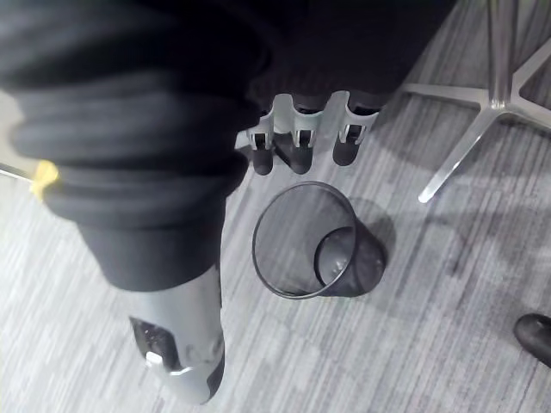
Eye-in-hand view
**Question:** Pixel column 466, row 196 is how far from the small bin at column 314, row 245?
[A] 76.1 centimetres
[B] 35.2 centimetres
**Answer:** B

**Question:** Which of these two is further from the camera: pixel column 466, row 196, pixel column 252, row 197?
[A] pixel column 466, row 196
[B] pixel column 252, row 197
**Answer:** B

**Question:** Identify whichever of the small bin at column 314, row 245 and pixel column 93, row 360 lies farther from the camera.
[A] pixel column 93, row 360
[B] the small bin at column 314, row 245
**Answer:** A

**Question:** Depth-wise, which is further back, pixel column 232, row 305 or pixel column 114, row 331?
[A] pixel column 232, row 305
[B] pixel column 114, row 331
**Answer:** B

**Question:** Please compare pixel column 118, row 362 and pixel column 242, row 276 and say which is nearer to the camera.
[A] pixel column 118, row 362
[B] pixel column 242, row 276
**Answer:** B

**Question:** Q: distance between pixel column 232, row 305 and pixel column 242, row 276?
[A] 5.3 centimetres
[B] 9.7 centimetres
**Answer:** B

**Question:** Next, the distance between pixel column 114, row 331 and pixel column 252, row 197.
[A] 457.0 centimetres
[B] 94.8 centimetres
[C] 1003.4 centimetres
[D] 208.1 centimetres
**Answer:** B

